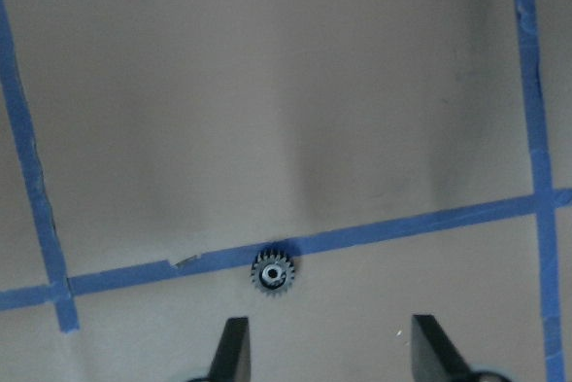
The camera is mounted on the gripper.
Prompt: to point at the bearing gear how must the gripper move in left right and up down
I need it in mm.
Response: Left: 23 millimeters / up: 6 millimeters

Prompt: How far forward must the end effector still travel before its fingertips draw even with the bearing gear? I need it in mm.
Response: 65 millimeters

